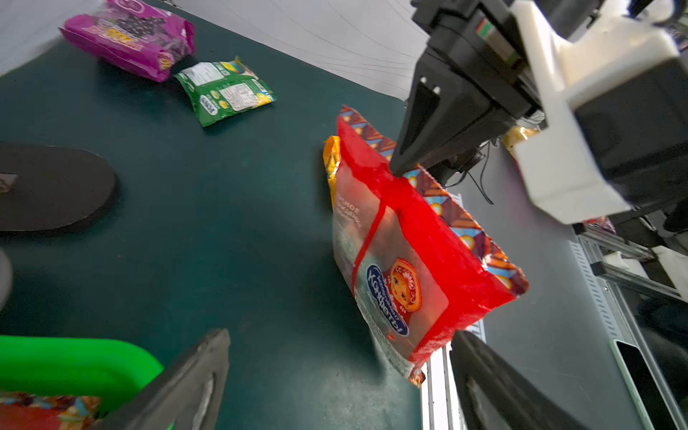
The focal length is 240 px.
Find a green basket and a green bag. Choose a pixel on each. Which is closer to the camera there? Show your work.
Green basket: pixel (125, 372), depth: about 18.9 cm
Green bag: pixel (225, 90), depth: about 46.1 cm
Comparison: 18.9 < 46.1
Closer: green basket
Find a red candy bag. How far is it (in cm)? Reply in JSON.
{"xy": [428, 273], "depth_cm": 19.5}
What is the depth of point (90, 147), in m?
0.357
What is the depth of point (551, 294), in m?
0.519
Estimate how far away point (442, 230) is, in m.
0.176
